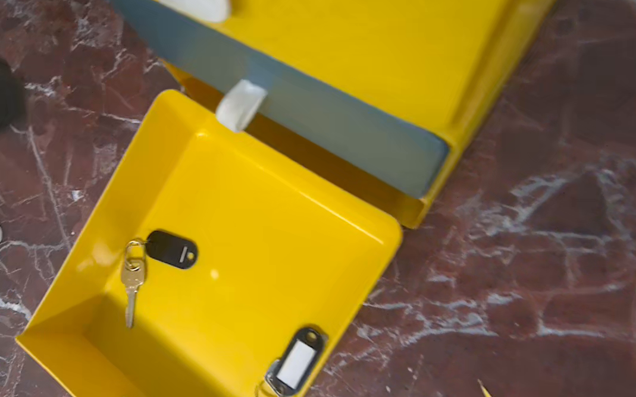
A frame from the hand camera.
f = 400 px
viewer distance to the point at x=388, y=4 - 10.4 cm
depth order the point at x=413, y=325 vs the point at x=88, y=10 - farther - the point at x=88, y=10
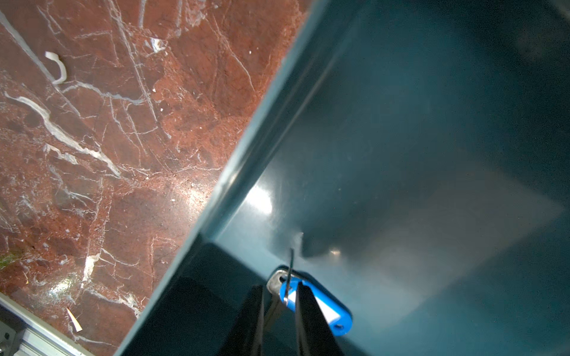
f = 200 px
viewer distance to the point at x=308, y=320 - 8.0 cm
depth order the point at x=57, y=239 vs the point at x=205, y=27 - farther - the point at x=57, y=239
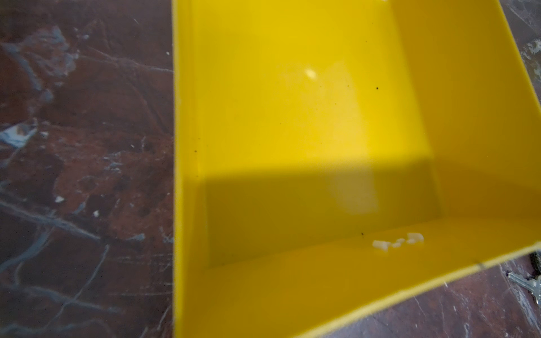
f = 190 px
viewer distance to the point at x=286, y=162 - 11.7 cm
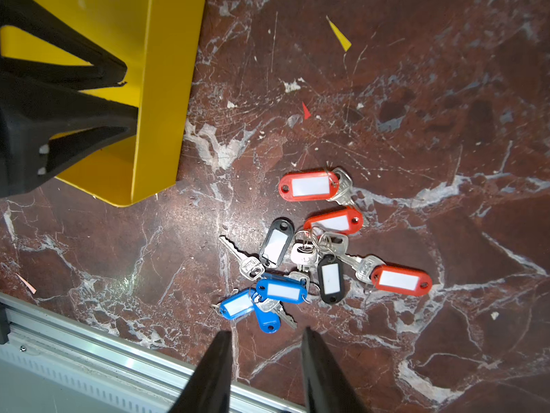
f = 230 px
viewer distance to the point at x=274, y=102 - 18.2 cm
